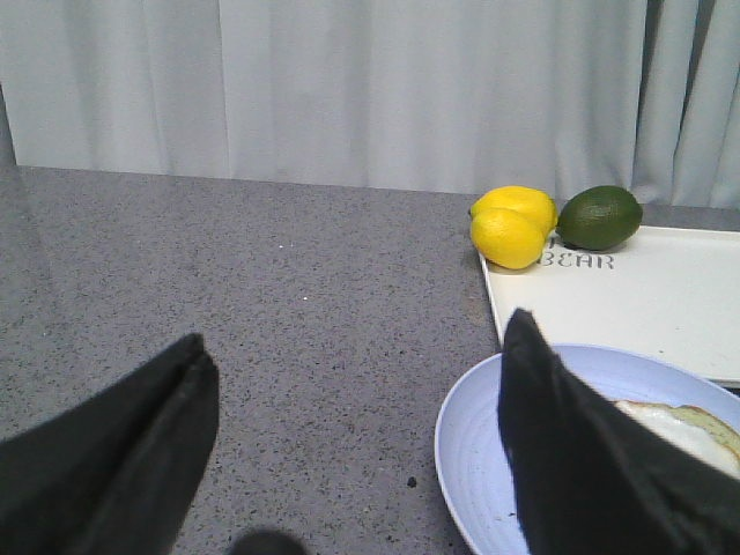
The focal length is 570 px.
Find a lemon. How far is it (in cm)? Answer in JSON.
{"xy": [507, 237], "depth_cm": 54.4}
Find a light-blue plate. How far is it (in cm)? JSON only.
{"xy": [474, 474], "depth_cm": 34.6}
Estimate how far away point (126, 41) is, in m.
0.69
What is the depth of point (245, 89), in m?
0.70
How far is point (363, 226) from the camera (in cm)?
65.8
